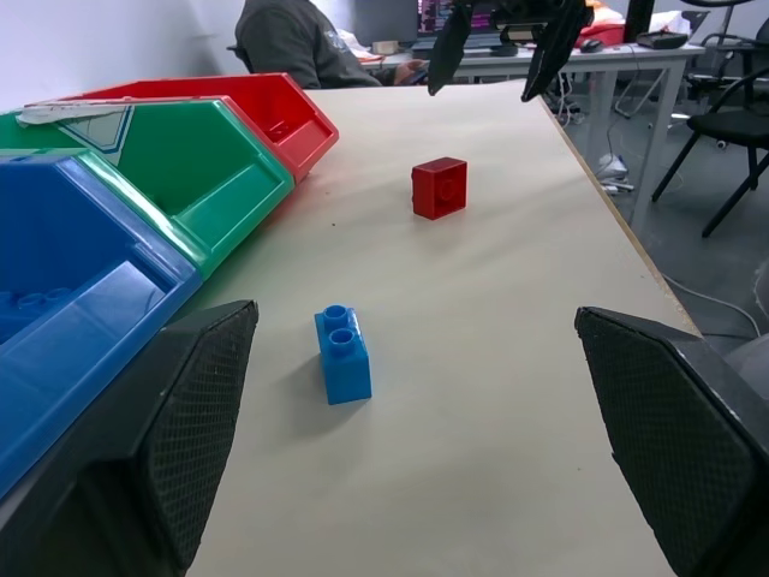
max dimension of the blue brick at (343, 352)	3.8 centimetres
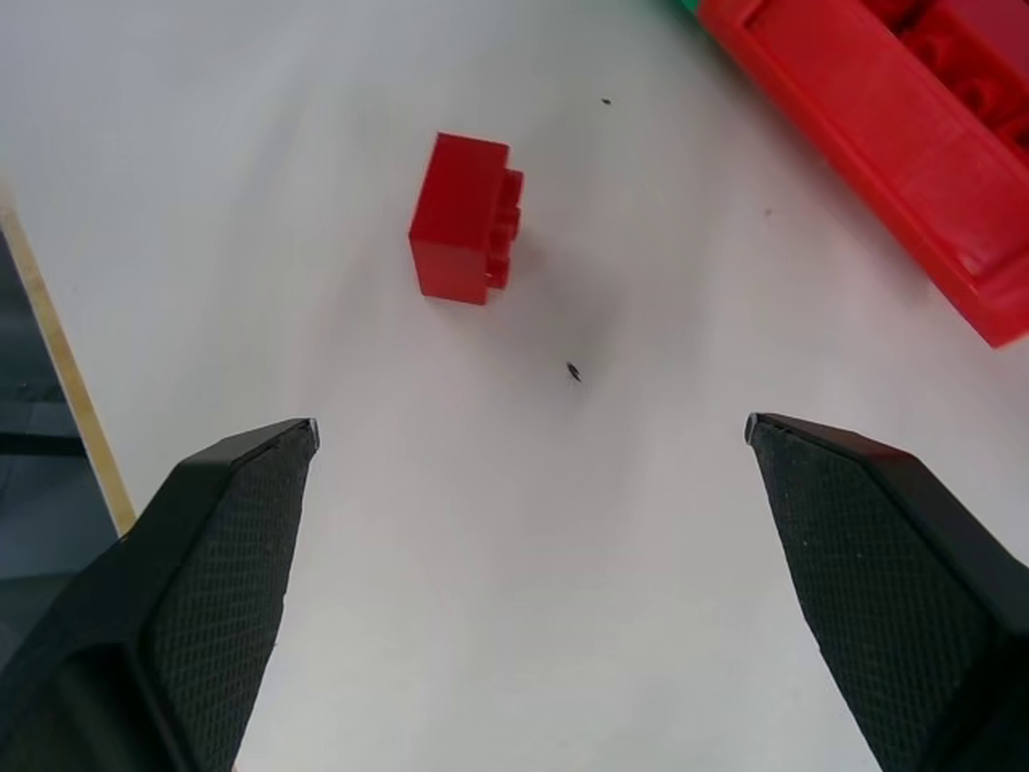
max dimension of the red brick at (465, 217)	4.4 centimetres
